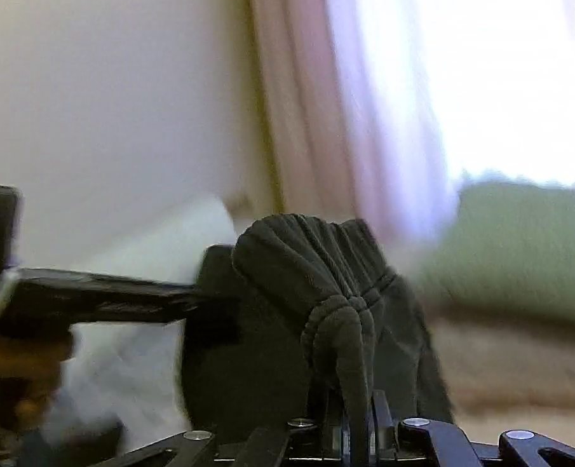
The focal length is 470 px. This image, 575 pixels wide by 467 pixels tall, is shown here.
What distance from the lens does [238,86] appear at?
1979 millimetres

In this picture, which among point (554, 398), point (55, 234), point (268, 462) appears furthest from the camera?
point (55, 234)

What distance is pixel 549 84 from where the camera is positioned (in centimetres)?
145.3

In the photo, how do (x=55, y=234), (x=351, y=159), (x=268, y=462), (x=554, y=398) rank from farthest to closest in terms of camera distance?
(x=351, y=159) > (x=55, y=234) > (x=554, y=398) > (x=268, y=462)

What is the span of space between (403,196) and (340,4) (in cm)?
82.3

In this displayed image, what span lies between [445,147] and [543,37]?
566 millimetres

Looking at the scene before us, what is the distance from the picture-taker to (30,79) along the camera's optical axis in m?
1.21

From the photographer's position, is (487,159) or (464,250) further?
(487,159)

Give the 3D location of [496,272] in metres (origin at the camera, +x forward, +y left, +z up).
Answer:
(0.723, -0.336, -0.058)

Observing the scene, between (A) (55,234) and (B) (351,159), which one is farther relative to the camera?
(B) (351,159)

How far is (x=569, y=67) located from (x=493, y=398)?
127.5 cm

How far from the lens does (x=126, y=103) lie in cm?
151.9

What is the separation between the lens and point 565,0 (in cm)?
132.6

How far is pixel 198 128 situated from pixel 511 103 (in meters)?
1.15

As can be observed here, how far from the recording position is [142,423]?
88.3 cm

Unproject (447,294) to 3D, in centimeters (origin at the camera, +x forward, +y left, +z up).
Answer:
(79.1, -27.4, -10.3)

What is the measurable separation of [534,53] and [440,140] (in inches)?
19.20

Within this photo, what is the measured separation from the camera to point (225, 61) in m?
1.91

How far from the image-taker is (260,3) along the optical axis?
1.94 metres

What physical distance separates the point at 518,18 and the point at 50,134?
1570 millimetres

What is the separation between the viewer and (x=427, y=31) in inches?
63.85

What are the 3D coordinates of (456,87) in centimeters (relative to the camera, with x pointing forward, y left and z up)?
(163.0, -59.9, 55.0)

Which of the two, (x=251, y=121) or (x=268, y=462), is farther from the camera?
(x=251, y=121)
